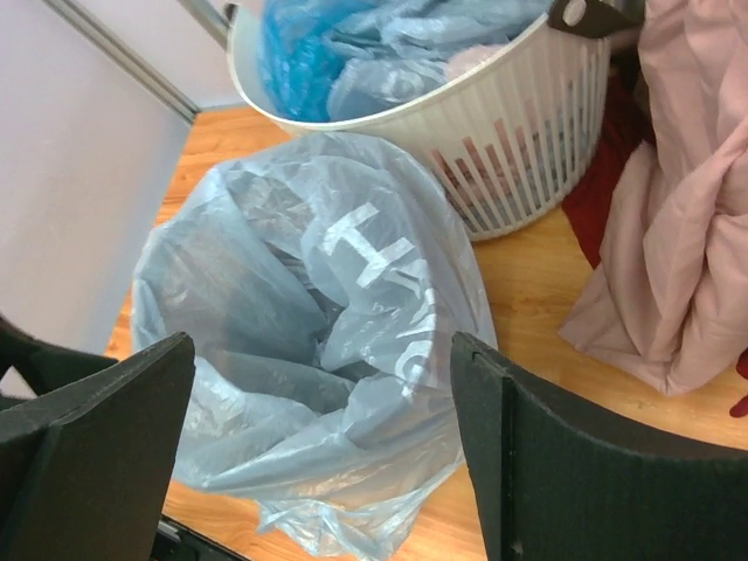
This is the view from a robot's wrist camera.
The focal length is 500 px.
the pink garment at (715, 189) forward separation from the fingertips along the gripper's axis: 0.10 m
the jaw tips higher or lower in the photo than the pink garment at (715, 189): Lower
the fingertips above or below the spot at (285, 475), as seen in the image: Above
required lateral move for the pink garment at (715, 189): Right
